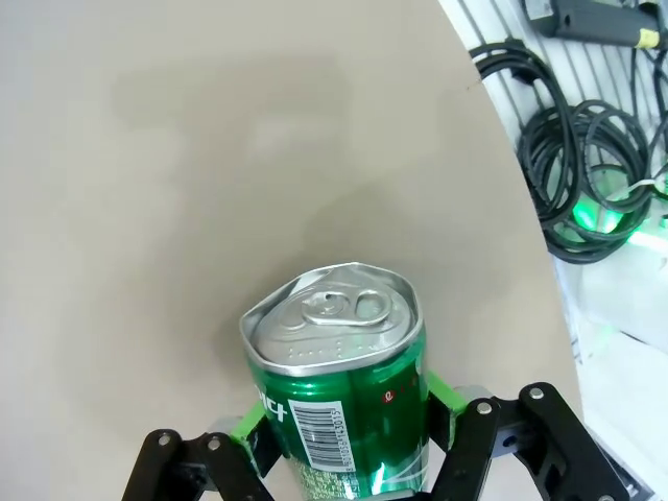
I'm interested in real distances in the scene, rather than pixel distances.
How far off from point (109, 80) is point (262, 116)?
59 millimetres

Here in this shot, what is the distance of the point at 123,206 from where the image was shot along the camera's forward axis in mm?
121

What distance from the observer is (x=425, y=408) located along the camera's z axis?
112 mm

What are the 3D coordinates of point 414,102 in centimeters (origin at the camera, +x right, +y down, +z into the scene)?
(2.7, -6.4, 13.1)

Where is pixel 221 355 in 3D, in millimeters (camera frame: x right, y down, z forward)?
(-52, 36, 153)

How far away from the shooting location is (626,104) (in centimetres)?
29.8

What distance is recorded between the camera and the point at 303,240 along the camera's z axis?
142mm

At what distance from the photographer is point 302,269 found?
14.7 centimetres

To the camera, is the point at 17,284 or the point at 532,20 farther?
the point at 532,20

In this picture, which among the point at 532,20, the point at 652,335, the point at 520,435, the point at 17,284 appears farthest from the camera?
the point at 652,335

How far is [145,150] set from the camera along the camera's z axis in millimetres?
116

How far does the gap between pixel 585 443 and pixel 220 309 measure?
0.135 meters

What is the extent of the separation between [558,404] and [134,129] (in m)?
0.164

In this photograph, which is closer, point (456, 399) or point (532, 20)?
point (456, 399)

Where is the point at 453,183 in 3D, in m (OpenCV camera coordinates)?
(0.046, -0.036, 0.147)

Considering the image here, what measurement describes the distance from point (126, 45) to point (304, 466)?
15.5 cm

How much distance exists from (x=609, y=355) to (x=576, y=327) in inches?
4.31

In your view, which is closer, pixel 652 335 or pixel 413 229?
pixel 413 229

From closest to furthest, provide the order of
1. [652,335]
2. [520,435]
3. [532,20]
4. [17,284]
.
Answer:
[520,435], [17,284], [532,20], [652,335]

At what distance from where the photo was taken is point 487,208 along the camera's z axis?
0.155m

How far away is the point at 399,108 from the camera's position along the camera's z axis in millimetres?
131

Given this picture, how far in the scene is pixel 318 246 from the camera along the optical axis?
0.475 feet

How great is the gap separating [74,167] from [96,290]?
50mm
